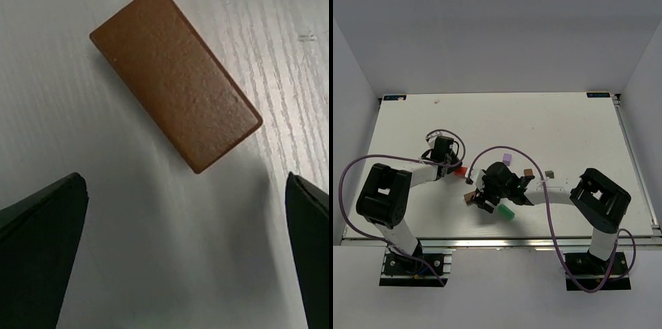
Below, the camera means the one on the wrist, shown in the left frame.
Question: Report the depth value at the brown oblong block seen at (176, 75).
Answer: 0.136m

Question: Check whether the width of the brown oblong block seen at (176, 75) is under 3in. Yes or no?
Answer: yes

